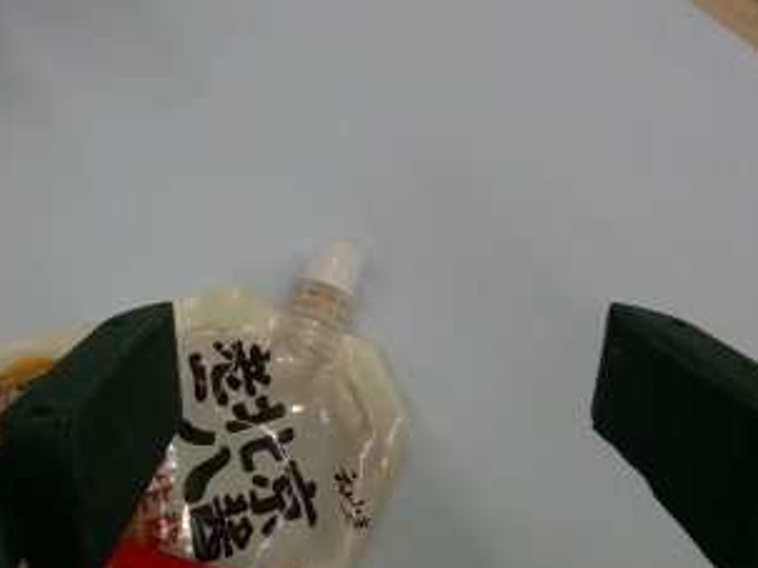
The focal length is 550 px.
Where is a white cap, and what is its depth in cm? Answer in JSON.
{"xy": [333, 268], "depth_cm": 17.1}
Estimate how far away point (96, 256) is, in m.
0.185
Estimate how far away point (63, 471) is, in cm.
6.2
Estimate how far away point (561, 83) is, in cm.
25.7
